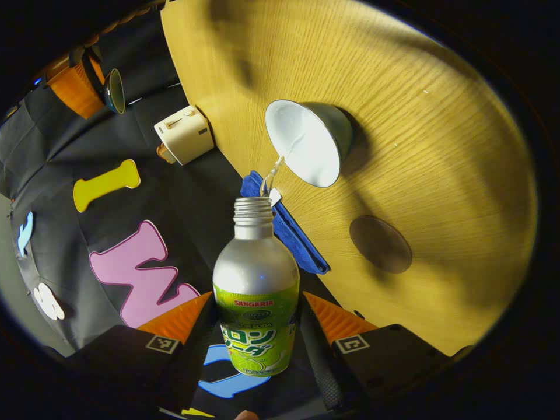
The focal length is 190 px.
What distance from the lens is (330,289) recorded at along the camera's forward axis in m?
0.56

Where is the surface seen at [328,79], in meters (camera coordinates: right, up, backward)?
(0.046, 0.130, -0.124)

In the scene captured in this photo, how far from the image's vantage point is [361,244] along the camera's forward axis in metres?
0.27

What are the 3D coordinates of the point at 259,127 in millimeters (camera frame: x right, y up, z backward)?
(-32, 162, -297)

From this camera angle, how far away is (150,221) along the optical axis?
0.49m

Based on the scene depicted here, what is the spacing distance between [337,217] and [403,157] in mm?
173

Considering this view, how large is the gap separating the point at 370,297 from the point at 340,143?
39.9 centimetres

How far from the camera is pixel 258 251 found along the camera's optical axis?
0.11 metres

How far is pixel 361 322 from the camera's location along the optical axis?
0.285 feet

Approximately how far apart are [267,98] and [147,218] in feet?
1.72

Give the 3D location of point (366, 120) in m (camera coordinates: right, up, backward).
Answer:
(0.076, 0.086, -0.132)

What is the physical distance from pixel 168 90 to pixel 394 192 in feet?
3.35

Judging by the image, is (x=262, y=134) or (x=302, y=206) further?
(x=302, y=206)

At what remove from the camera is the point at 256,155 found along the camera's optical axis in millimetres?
401

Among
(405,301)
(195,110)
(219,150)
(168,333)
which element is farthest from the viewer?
(219,150)

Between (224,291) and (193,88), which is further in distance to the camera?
(193,88)

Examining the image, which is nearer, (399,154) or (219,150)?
(399,154)

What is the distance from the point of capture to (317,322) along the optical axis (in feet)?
0.31

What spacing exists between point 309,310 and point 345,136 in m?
0.15

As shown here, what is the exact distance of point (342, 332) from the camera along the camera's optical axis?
7.9 cm

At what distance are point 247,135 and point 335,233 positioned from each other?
0.923 ft

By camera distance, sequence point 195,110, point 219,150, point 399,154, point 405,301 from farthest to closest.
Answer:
point 219,150, point 195,110, point 405,301, point 399,154

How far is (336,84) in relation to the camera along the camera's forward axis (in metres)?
0.12
